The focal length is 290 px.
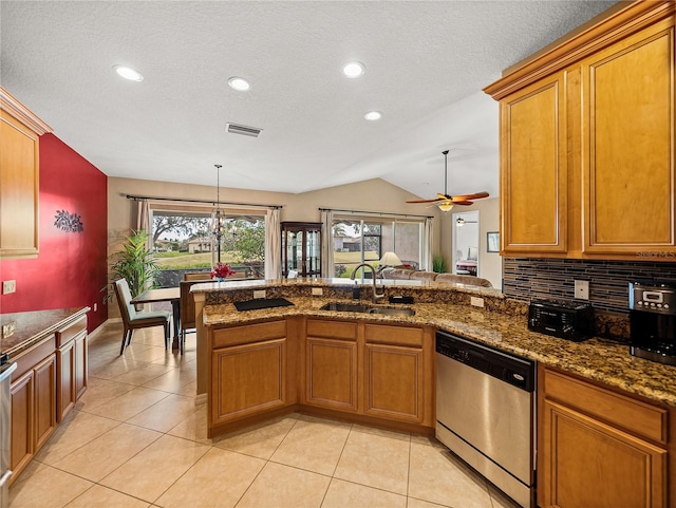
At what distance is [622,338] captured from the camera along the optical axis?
1.58 meters

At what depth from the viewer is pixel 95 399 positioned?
8.52 ft

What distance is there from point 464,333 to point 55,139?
14.9 ft

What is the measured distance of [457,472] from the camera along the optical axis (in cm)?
178

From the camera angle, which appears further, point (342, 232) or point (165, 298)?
point (342, 232)

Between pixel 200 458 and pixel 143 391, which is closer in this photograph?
pixel 200 458

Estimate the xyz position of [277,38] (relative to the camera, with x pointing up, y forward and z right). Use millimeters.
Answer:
(1225, 1661, -345)

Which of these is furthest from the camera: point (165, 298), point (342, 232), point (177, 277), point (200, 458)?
point (342, 232)

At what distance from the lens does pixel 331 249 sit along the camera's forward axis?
273 inches

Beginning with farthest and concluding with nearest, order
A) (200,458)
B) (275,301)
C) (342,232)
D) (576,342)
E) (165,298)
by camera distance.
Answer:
(342,232)
(165,298)
(275,301)
(200,458)
(576,342)

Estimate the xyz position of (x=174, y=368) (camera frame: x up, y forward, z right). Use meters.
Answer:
(-1.28, 3.28, -1.83)

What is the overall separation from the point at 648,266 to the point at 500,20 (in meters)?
1.55

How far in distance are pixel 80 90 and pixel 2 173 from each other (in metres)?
0.87

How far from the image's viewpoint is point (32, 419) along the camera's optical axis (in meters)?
1.71

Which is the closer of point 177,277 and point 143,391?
point 143,391

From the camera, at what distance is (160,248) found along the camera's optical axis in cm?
552

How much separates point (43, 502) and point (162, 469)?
54 cm

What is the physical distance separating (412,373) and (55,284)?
392 cm

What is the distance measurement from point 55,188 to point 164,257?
7.81 ft

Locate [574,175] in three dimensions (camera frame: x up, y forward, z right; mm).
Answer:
(424, 1583, 1279)

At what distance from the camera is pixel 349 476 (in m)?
1.75

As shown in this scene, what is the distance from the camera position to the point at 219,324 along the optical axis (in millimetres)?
2012

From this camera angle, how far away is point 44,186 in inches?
122
